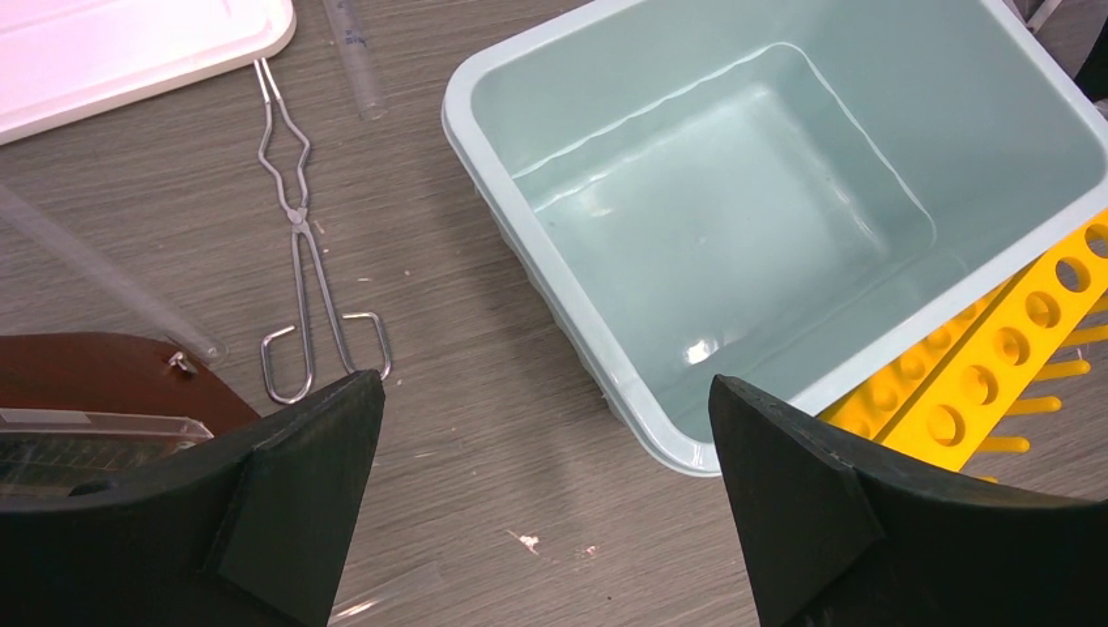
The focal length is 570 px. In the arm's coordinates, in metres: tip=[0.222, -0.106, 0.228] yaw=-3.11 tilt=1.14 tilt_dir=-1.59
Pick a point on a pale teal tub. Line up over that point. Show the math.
Pale teal tub: pixel (775, 170)
Where the gripper would land: (515, 434)
Gap right in the picture ≈ 0.190 m
Gap up in the picture ≈ 0.193 m
Picture right, in the arm's axes = (cos(yaw), sin(yaw)) = (cos(-3.11), sin(-3.11)) = (-1.000, -0.032)
Picture up, in the arm's axes = (-sin(yaw), cos(yaw)) = (0.032, -1.000)
Move = gap right × picture right + gap up × picture up = 0.190 × (-1.000, -0.032) + 0.193 × (0.032, -1.000) = (-0.184, -0.199) m
New position = tip + move = (0.222, -0.106) + (-0.184, -0.199) = (0.038, -0.305) m
Distance to move = √((-0.184)² + (-0.199)²) = 0.271 m
Lined up before the move (within 0.02 m)? 0.271 ≥ 0.02, so no
